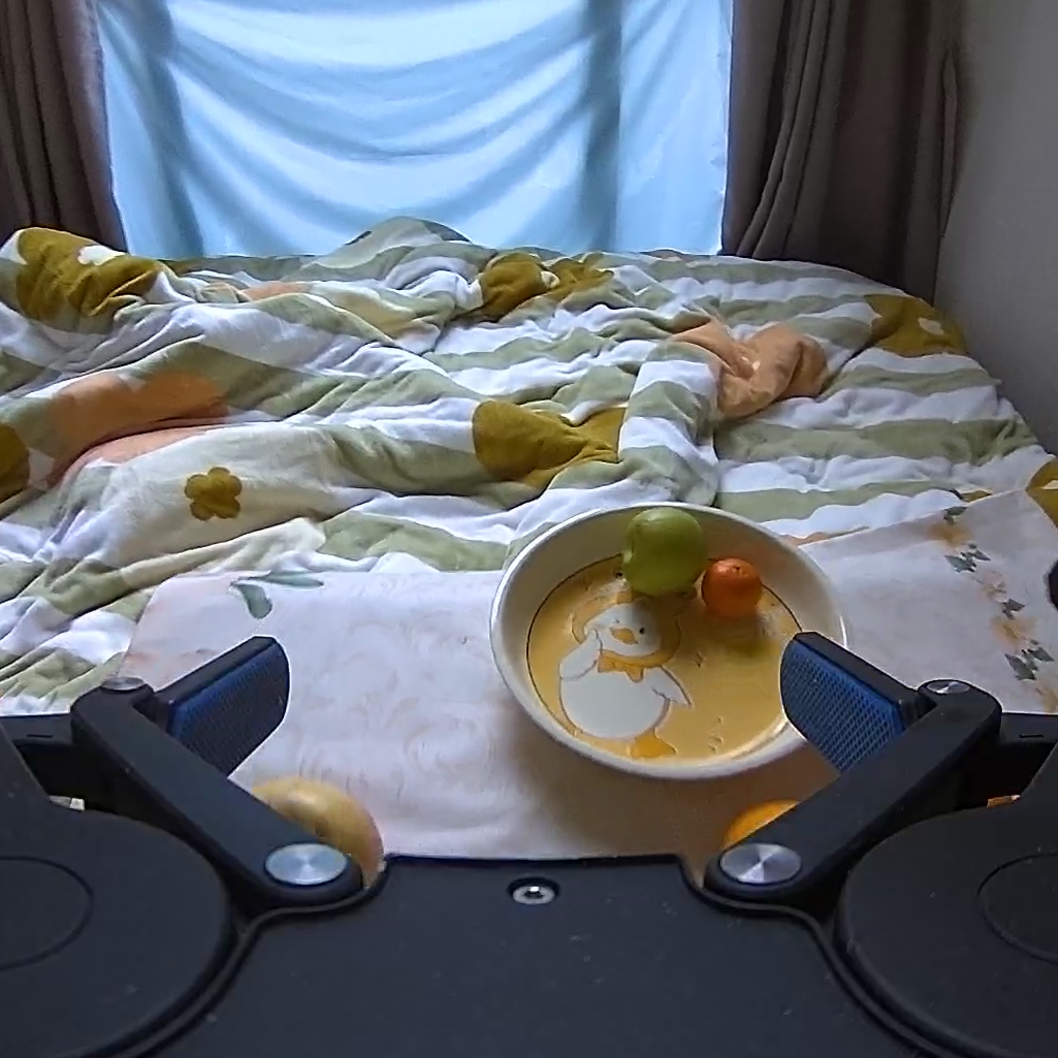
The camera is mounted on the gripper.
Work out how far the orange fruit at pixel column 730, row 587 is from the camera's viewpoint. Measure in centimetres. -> 42.0 centimetres
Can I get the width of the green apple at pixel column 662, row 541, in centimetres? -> 4.7 centimetres
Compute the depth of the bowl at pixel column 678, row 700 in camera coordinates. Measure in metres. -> 0.387 metres
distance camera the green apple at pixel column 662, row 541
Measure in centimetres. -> 42.7 centimetres
